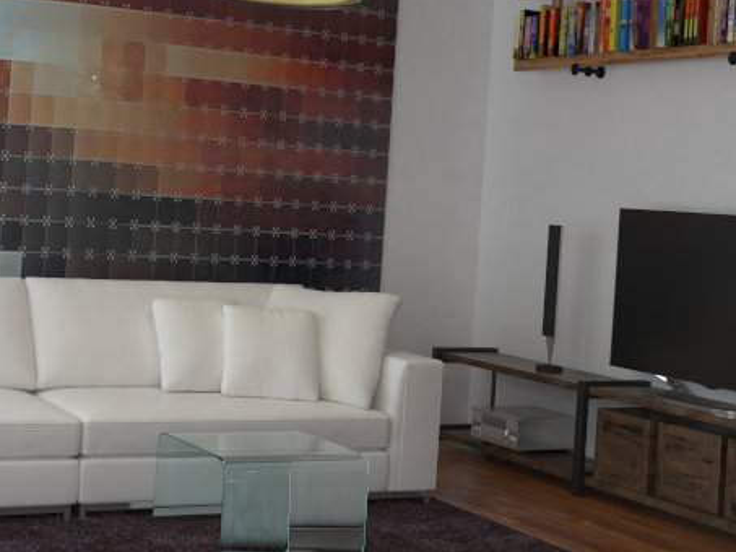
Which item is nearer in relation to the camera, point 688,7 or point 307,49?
point 688,7

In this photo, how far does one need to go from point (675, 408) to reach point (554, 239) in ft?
3.76

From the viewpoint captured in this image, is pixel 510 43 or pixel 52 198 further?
pixel 510 43

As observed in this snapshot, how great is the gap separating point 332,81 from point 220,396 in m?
2.08

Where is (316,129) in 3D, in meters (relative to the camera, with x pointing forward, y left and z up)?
(7.18, 0.26, 0.74)

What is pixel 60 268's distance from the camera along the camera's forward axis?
6.55m

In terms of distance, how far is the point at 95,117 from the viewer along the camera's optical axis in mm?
6570

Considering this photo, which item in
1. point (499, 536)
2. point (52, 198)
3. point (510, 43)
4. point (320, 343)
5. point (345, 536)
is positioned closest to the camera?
point (345, 536)

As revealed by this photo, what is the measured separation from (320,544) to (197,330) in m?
1.24

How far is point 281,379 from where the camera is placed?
19.0 feet

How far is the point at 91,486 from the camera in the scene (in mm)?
5195

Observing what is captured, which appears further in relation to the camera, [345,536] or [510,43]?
[510,43]

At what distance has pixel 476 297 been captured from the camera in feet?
25.5

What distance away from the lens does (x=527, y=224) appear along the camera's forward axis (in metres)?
7.40

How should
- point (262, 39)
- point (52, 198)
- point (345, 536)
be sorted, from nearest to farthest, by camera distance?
point (345, 536)
point (52, 198)
point (262, 39)

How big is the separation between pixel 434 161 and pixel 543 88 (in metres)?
0.69

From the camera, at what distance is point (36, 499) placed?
5096mm

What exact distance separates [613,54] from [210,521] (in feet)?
9.43

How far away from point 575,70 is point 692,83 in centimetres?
63

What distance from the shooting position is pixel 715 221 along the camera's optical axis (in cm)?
603

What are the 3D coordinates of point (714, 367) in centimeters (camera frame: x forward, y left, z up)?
(602, -140, -37)

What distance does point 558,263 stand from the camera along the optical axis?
681 cm

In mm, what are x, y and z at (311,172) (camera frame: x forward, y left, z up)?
(7183, 285, 516)
